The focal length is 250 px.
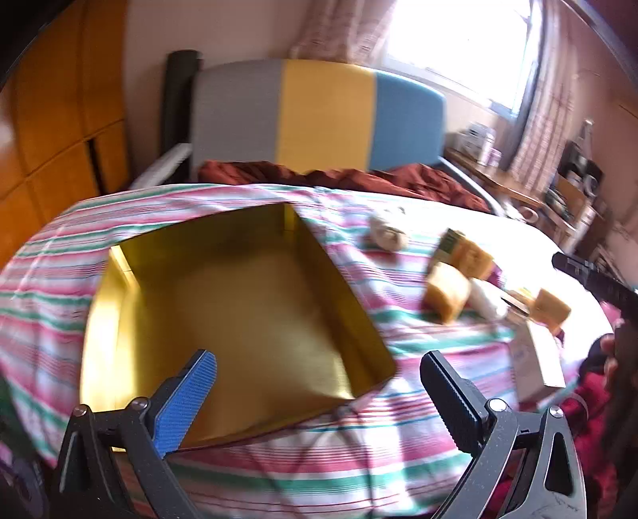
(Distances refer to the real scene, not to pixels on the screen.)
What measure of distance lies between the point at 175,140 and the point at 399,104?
3.250ft

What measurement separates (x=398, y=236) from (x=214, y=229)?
265 mm

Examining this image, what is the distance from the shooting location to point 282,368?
0.739ft

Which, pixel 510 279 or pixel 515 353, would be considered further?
pixel 510 279

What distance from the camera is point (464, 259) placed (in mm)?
317

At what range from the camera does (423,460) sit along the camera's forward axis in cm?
16.4

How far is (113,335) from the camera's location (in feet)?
0.689

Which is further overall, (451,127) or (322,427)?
(451,127)

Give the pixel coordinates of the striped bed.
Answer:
[60, 279]

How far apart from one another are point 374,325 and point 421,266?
199mm

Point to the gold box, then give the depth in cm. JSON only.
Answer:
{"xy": [239, 303], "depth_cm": 27.3}

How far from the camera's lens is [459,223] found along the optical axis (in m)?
0.495

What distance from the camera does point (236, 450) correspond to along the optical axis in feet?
0.529

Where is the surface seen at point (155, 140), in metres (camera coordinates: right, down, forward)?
(-0.867, -0.744, 0.943)

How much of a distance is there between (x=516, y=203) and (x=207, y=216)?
146.9 cm

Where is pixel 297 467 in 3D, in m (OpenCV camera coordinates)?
(-0.016, 0.154, 0.158)

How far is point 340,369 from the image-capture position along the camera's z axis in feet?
0.752

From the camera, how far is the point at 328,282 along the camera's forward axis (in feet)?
0.917

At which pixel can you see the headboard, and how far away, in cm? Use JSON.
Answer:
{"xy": [319, 116], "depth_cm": 81.5}

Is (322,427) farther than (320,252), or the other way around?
(320,252)
